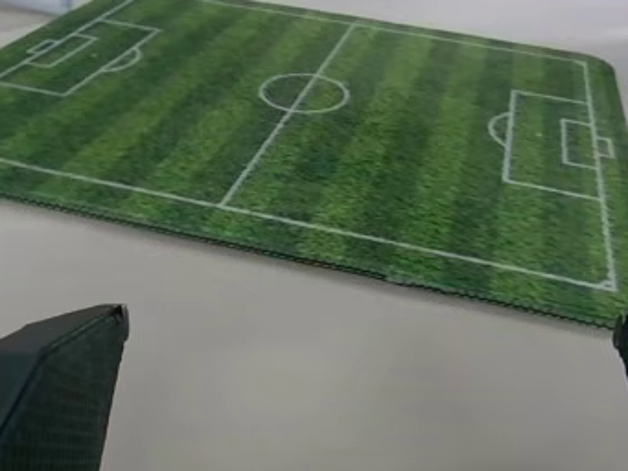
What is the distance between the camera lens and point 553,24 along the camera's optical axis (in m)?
0.370

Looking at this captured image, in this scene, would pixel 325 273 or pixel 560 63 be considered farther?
pixel 560 63

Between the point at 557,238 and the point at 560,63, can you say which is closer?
the point at 557,238

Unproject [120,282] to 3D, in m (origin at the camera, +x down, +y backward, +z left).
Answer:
(0.011, -0.175, 0.046)

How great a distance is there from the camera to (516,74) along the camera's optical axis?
1.004ft

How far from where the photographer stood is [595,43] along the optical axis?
1.156 ft

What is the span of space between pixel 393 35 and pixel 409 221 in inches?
6.42

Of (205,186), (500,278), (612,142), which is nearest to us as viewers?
(500,278)

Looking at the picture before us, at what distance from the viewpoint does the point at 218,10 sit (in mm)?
352

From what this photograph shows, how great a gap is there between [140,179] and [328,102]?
0.275 feet

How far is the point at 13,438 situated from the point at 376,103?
21.9cm

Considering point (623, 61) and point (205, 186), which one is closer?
point (205, 186)

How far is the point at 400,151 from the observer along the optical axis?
0.236 m

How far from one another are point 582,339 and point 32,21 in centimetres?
27.6

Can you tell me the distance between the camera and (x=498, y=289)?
0.575ft

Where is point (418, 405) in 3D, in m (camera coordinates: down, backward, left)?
(0.034, -0.145, -0.021)

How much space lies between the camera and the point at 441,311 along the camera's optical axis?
0.171 meters

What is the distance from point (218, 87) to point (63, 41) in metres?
0.078

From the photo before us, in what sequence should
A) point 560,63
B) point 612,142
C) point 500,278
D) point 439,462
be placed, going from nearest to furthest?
point 439,462, point 500,278, point 612,142, point 560,63

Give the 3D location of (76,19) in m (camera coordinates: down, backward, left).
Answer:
(-0.096, -0.329, 0.105)

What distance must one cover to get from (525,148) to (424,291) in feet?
0.304

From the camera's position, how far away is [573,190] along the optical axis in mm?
222

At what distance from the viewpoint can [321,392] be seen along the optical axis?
147mm
